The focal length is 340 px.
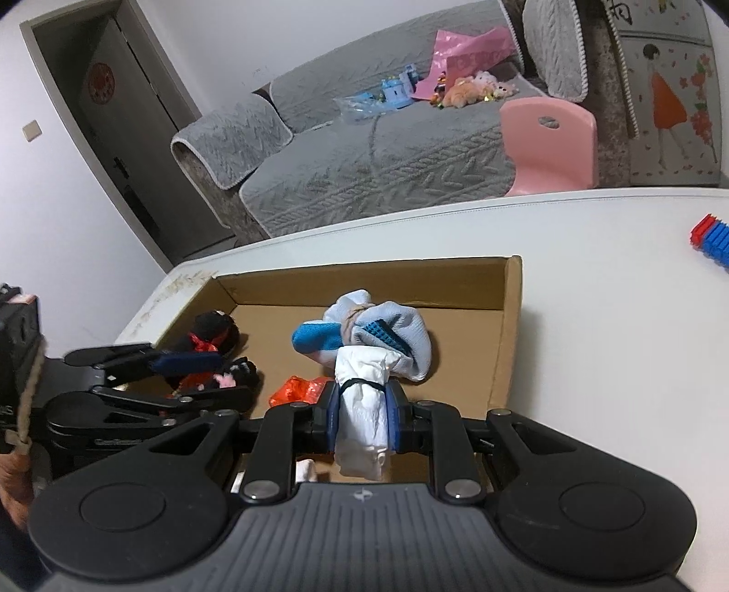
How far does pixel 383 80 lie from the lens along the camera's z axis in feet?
4.03

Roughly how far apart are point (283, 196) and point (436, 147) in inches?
22.36

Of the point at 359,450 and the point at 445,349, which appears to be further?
the point at 445,349

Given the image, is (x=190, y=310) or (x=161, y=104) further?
(x=161, y=104)

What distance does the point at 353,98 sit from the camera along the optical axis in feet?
3.85

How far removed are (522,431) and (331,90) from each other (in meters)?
1.60

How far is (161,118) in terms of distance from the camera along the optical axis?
1.65 m

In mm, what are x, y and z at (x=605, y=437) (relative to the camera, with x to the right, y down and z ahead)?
(126, 72, 134)

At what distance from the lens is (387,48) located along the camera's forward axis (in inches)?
45.43

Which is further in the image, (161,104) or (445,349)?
(161,104)

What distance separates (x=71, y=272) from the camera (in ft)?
3.45

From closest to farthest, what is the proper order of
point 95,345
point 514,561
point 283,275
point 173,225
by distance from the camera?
point 514,561, point 283,275, point 95,345, point 173,225

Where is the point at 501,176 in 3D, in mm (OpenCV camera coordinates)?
(384, -338, 864)

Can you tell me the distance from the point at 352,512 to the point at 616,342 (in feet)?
0.65

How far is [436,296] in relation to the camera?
241 millimetres

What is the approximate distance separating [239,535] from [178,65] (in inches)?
90.70

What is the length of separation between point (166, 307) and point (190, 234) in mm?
2080

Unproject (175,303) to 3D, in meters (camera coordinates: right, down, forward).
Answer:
(-0.305, 0.010, 0.492)

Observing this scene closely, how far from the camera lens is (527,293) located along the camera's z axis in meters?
0.23

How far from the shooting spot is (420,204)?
101.6 cm

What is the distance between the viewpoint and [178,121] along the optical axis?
1673 mm

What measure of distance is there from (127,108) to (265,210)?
5.001ft

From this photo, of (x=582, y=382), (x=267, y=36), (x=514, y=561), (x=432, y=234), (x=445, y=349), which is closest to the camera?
(x=514, y=561)
